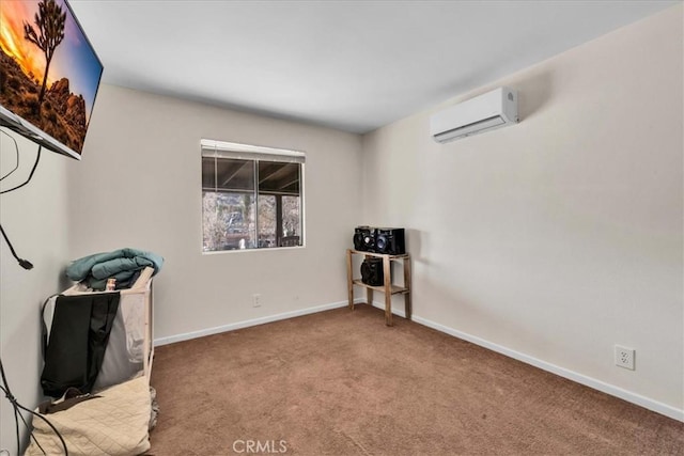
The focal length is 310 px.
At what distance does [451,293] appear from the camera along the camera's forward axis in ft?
9.98

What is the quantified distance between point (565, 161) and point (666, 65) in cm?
67

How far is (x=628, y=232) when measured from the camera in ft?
6.28

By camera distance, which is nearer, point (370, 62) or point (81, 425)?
point (81, 425)

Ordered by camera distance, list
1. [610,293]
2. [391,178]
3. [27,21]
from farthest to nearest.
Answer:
[391,178]
[610,293]
[27,21]

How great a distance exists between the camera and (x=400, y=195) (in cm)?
359

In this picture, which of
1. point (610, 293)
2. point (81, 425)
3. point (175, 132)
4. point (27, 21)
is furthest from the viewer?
point (175, 132)

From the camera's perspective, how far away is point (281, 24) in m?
1.82

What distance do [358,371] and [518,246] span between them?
158 cm

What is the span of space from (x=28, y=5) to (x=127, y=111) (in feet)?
6.80

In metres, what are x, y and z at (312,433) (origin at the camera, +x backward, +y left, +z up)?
(-1.66, 0.16, -1.08)

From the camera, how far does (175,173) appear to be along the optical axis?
2.88 m

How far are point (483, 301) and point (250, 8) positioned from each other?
8.96 ft

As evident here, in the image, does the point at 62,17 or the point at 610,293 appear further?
the point at 610,293

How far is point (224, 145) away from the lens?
3188 mm

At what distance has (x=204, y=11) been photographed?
1701 millimetres

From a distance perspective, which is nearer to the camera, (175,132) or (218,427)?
(218,427)

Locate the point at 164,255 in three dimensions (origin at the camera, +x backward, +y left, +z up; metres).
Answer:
(-2.84, 1.61, -0.25)

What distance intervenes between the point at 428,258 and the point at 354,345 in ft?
3.84

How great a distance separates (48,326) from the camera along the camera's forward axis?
1.71 metres

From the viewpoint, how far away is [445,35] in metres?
1.96

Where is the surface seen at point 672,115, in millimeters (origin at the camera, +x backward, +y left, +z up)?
(-1744, -1833, 622)

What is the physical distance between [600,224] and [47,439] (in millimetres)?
3170
